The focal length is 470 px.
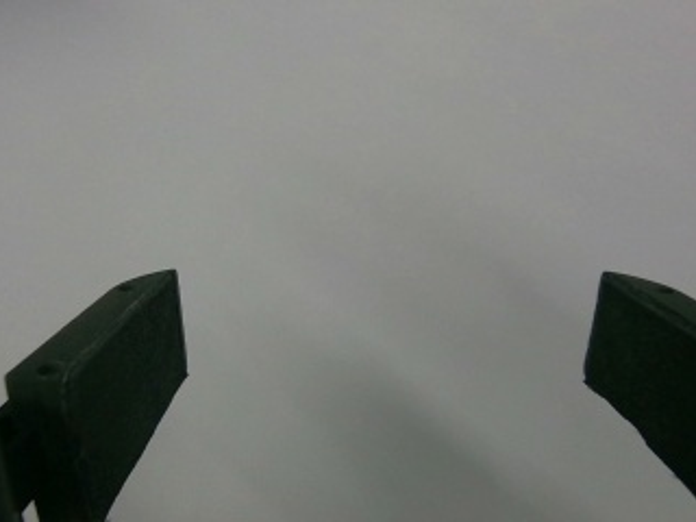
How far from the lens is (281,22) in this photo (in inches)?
9.54

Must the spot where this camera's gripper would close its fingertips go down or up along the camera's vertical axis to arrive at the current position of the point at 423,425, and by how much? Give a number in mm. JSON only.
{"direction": "down", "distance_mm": 41}

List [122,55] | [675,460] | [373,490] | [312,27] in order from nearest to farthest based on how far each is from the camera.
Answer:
[675,460] → [373,490] → [122,55] → [312,27]

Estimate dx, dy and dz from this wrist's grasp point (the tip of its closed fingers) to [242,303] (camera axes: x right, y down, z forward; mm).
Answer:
(-41, 7, 39)

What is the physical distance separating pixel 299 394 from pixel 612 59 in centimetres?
24.7

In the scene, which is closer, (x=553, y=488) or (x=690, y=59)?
(x=553, y=488)

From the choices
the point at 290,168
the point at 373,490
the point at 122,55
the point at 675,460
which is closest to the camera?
the point at 675,460

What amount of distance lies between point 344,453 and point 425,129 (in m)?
0.140

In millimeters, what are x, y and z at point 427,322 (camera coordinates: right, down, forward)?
(26, 20, 155)

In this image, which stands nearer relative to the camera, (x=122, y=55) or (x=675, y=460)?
(x=675, y=460)

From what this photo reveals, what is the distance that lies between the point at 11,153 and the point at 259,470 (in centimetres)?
15.1

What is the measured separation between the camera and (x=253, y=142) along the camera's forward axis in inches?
7.57

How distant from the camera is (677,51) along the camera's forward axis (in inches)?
10.54

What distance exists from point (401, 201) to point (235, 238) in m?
0.064

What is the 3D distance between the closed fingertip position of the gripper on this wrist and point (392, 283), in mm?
49

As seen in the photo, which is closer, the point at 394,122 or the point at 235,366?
the point at 235,366

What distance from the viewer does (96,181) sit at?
172 millimetres

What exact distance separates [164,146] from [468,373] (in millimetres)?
141

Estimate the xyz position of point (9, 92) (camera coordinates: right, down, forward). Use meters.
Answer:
(-0.141, -0.071, 0.194)

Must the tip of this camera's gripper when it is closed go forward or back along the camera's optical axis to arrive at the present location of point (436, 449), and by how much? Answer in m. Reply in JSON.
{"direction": "forward", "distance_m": 0.020}

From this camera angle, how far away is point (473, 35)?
0.833 feet

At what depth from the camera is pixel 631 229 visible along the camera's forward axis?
0.615 feet

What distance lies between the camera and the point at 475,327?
0.156m

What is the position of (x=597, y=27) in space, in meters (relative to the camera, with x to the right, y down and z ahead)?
(0.145, -0.136, 0.274)

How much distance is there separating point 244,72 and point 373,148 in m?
0.073

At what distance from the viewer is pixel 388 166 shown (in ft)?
0.631

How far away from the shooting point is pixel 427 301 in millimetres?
159
